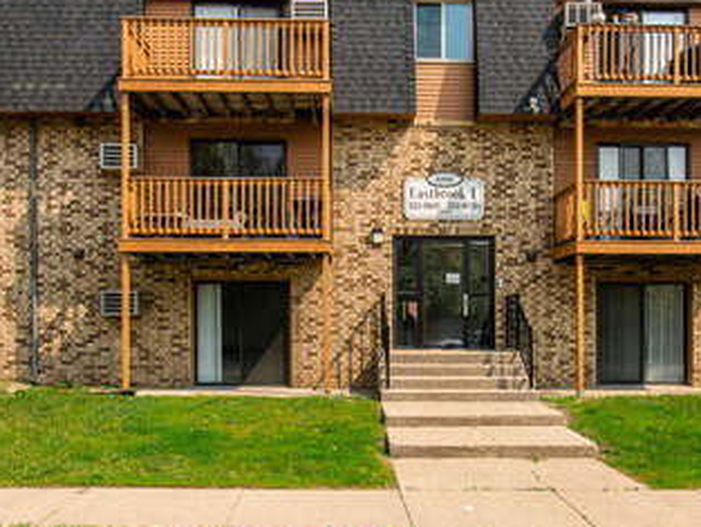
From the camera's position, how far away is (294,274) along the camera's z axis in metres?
15.0

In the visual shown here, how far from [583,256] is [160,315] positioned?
816cm

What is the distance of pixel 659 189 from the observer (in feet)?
45.0

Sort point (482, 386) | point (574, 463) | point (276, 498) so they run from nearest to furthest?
point (276, 498) < point (574, 463) < point (482, 386)

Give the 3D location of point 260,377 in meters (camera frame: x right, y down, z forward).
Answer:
(-1.72, 2.25, 15.18)

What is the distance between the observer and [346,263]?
48.7 ft

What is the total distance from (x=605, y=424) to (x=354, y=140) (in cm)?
738

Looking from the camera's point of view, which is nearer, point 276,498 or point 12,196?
point 276,498

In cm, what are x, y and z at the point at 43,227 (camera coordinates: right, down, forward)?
(-585, -68, 1541)

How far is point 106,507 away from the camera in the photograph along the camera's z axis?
6.79 metres

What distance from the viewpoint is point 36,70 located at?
1504 centimetres

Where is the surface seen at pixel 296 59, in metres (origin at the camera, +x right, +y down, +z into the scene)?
(-0.94, -3.71, 14.06)

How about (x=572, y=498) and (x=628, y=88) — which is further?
(x=628, y=88)

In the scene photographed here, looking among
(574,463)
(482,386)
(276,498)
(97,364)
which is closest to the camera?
(276,498)

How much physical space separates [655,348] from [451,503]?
9.53 meters

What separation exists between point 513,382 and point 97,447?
22.7ft

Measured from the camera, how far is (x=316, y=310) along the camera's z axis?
49.1 ft

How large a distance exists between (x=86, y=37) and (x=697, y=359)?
13483 mm

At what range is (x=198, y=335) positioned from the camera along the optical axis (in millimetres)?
15307

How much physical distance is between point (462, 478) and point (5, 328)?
35.6ft

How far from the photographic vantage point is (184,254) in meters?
14.4

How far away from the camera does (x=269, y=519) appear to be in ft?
20.7
